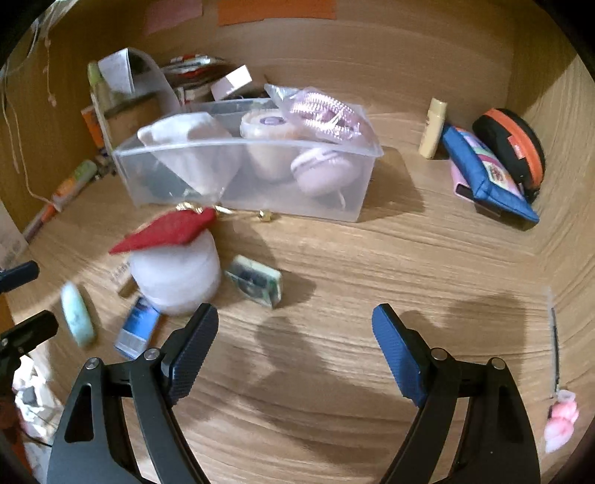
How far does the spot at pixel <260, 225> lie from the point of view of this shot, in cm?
~20.2 cm.
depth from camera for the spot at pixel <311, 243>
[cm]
~18.8 cm.
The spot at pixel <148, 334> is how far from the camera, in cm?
~12.4 cm.
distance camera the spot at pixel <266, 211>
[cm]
~20.8 cm.
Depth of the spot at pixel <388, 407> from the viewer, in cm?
~10.2 cm.
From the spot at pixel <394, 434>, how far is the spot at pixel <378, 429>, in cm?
~1.1 cm.
